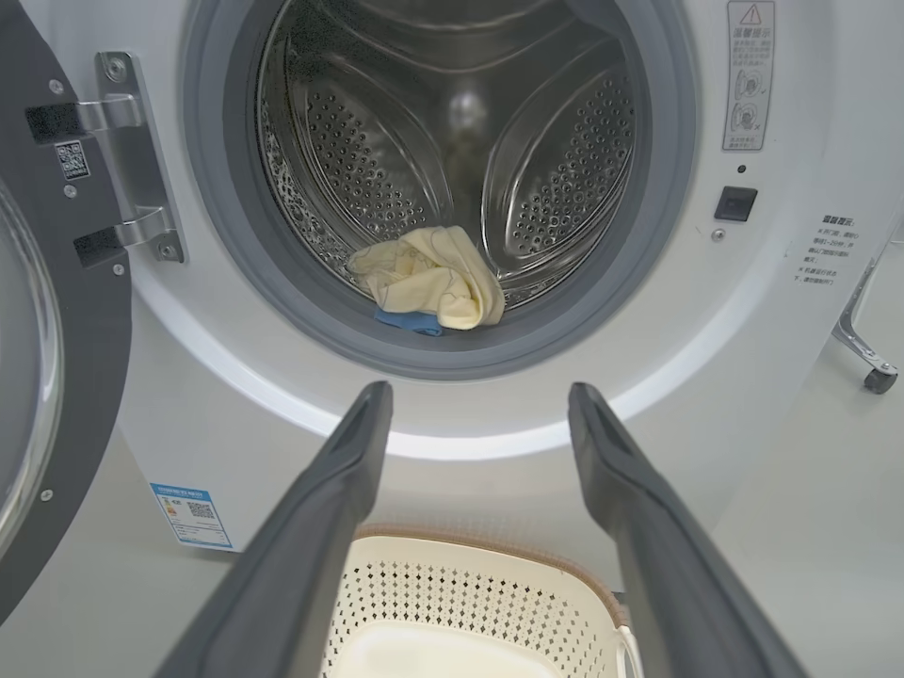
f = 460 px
Ignore everything else; how wide is the cream-yellow garment at column 423, row 271, in centimeters? Round it. Write numbers in words.
Answer: Ten centimetres
How far apart are the castor wheel at column 879, row 379 and the cream-yellow garment at column 423, row 271 in real space, point to point, in centimeters? Round it. Write numbers in words.
Answer: One hundred three centimetres
